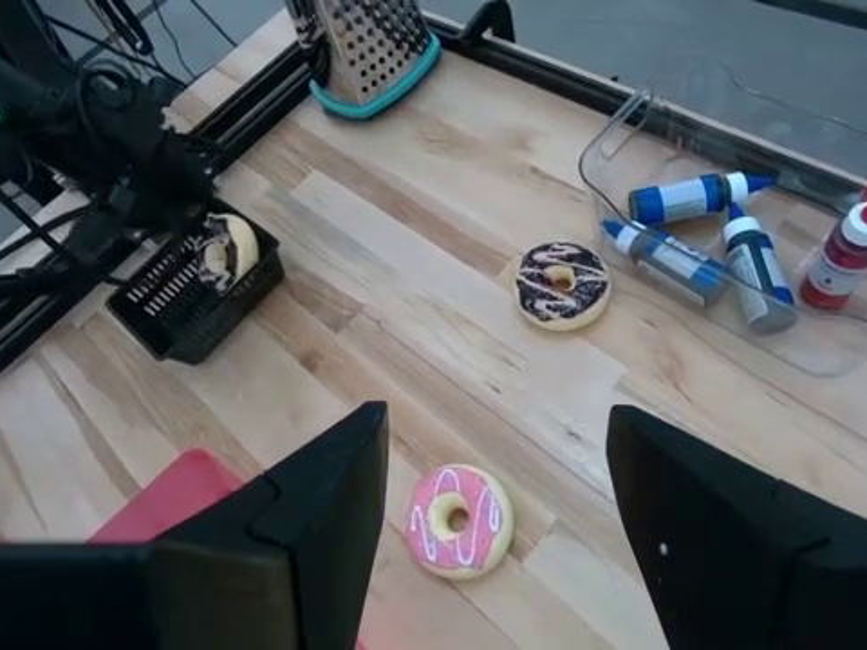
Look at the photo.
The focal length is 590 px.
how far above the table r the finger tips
Roughly 36.1cm.
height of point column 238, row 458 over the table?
Roughly 0.0cm.
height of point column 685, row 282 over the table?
Roughly 3.3cm.
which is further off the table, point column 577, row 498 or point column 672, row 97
Point column 672, row 97.
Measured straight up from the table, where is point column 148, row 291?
Roughly 3.1cm.
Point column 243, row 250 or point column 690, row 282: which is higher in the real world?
Point column 243, row 250.
